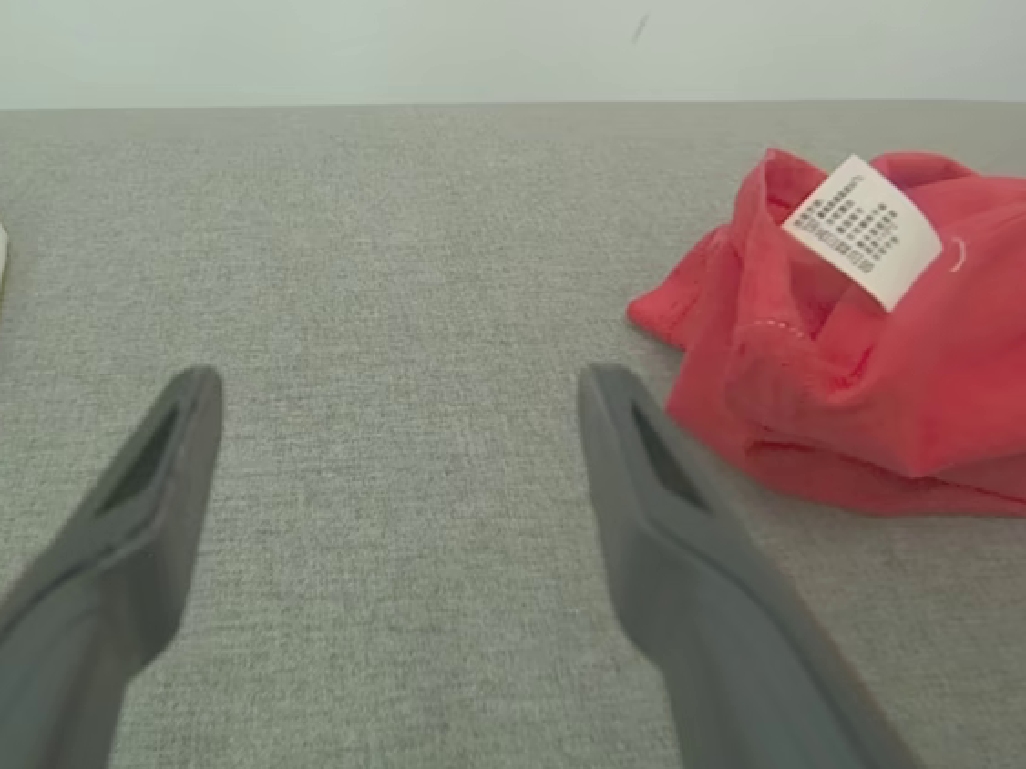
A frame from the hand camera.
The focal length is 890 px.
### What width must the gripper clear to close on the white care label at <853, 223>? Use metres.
0.03 metres

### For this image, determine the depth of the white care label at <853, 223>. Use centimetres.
22 centimetres

